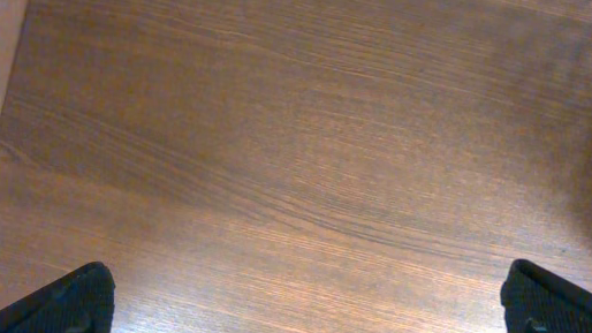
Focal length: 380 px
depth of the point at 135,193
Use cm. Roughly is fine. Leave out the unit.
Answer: 41
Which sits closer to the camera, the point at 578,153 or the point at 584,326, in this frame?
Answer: point at 584,326
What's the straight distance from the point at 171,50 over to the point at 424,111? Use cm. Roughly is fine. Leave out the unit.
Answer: 27
